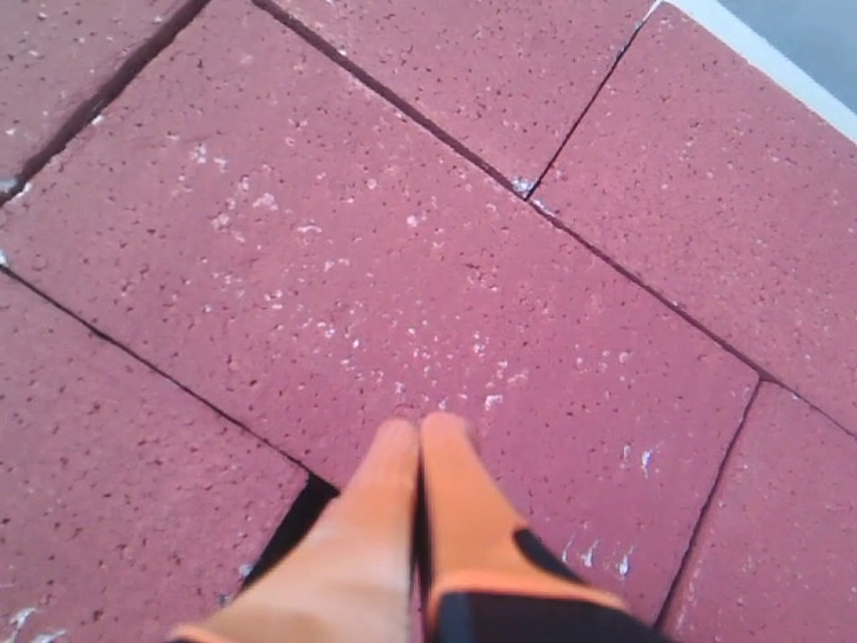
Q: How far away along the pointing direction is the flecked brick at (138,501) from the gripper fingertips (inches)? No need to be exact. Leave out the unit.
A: 2
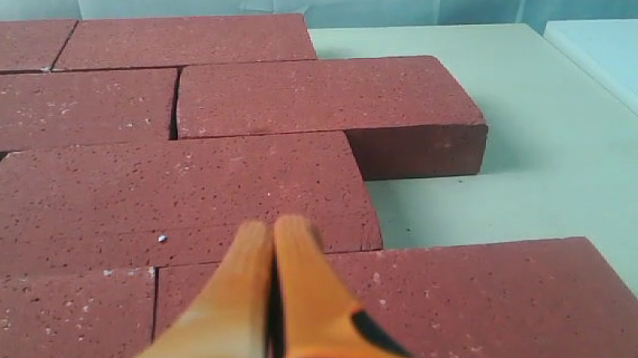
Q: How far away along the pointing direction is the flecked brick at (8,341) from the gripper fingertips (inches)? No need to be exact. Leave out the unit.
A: 4
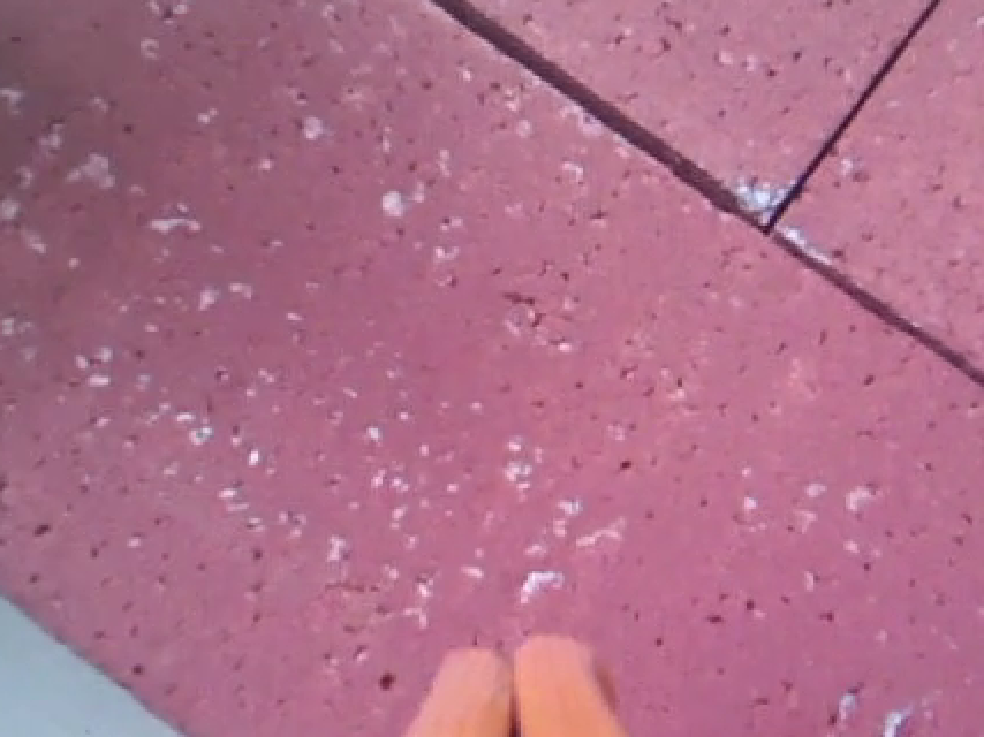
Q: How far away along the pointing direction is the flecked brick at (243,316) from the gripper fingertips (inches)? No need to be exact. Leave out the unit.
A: 3
